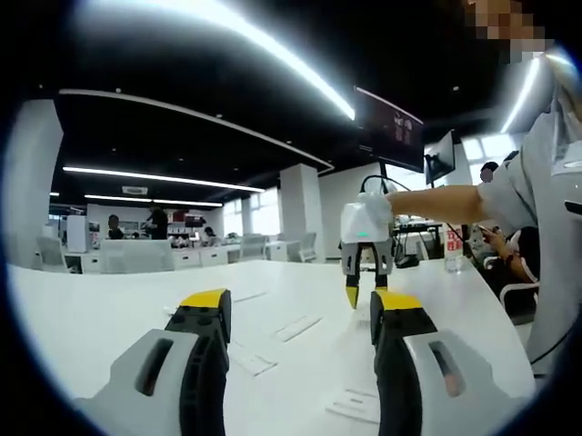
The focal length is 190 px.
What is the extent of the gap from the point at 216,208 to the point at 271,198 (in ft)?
6.31

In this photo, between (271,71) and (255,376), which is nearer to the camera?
(255,376)

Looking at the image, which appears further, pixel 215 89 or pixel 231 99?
pixel 231 99

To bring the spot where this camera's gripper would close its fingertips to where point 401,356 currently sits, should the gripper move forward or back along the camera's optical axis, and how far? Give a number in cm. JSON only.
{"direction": "back", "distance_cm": 7.4}

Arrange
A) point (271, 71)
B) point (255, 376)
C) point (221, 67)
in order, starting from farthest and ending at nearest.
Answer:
1. point (271, 71)
2. point (221, 67)
3. point (255, 376)

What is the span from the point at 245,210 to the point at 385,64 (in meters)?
5.42

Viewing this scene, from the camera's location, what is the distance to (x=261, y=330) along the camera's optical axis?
0.950ft

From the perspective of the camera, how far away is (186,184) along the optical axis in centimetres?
519.7

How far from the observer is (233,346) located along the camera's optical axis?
227mm

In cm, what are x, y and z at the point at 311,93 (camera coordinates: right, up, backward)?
(19.1, 176.1, -241.9)

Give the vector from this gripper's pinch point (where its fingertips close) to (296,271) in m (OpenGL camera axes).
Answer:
(-0.004, -0.211, -0.731)

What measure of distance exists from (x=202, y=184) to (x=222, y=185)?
2.328ft

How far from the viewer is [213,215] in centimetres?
600.3

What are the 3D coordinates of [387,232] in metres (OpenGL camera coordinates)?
(0.130, -0.027, -0.259)

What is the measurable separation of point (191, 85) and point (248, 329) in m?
2.80

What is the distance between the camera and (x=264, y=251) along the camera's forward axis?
273.3 centimetres

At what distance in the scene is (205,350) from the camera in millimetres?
56

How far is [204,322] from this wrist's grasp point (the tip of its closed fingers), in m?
0.07

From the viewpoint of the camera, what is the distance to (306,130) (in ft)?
11.31

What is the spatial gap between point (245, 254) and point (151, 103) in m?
2.52

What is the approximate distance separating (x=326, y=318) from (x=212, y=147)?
405.4 centimetres

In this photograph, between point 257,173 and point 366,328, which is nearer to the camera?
point 366,328

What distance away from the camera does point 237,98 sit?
234.8cm

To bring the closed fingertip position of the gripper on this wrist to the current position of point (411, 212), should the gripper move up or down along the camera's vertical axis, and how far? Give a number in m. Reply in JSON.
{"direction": "up", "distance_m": 0.054}

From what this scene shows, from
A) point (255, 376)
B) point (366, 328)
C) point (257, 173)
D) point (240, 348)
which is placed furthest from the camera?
point (257, 173)

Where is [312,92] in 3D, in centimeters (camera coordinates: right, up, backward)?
(20.4, 177.2, -240.9)

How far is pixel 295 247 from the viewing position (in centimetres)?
387.6
